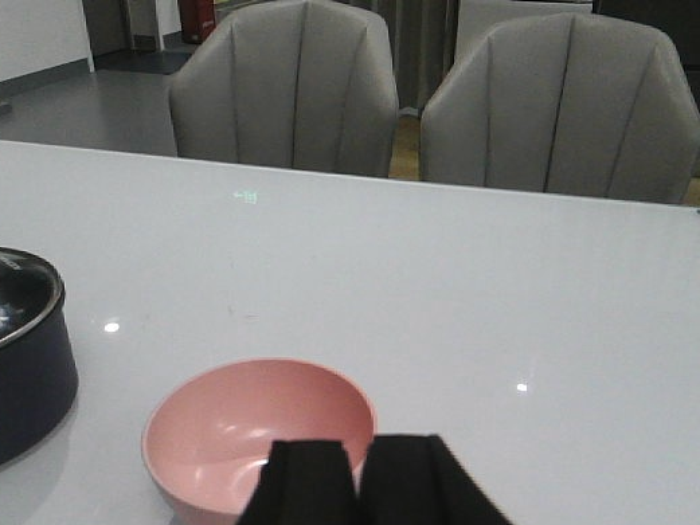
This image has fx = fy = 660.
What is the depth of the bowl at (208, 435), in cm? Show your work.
Actual size ~ 13.1 cm
Edge pixels: (156, 483), (355, 385)
Size in pixels = sqrt((355 - 156)**2 + (483 - 385)**2) = 222 px
Depth = focal length * actual size / size in pixels = 660 * 13.1 / 222 = 38.9 cm
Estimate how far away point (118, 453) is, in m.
0.446
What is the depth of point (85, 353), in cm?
54.8
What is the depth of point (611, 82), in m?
1.189
